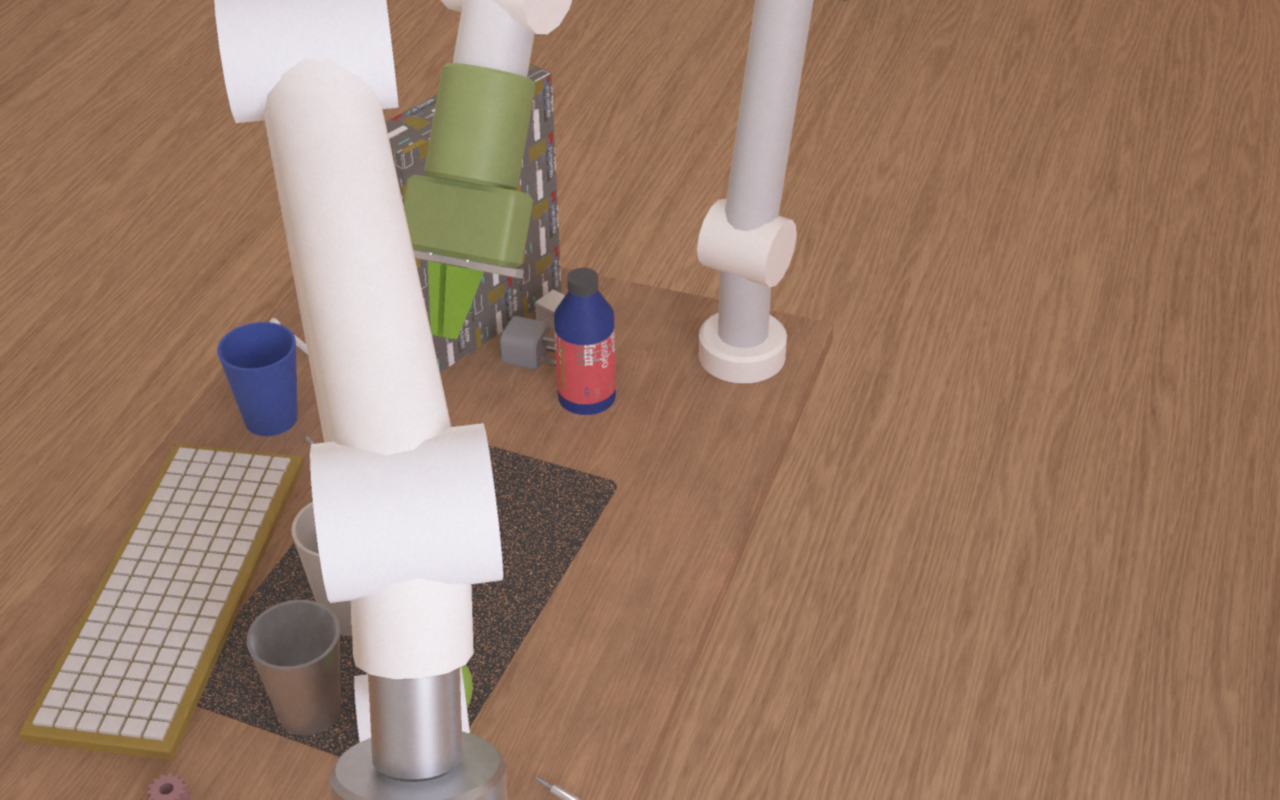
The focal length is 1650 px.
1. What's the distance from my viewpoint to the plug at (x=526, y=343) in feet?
5.6 feet.
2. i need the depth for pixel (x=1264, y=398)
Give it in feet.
9.2 feet.
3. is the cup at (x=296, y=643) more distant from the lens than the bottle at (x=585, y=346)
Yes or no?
No.
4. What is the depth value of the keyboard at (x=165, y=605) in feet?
4.8 feet.
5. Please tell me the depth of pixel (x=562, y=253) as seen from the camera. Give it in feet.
10.3 feet.
